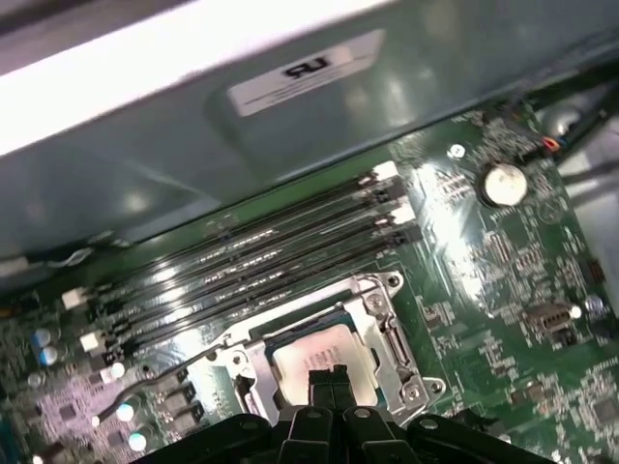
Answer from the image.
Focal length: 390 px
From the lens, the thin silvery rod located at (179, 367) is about 18 centimetres away.
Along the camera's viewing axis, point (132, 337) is 18 centimetres out.
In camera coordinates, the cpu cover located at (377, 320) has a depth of 18 centimetres.
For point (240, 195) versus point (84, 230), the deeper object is point (240, 195).
